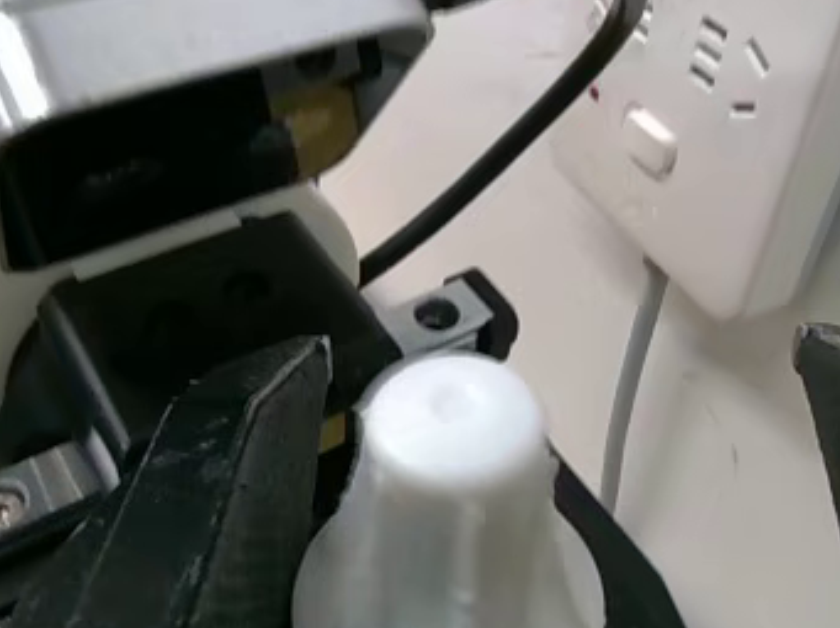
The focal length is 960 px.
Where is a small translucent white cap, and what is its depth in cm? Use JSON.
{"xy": [449, 604], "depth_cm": 8.0}
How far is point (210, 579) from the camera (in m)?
0.064
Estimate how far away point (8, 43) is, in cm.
7.9
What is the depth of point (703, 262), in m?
0.255
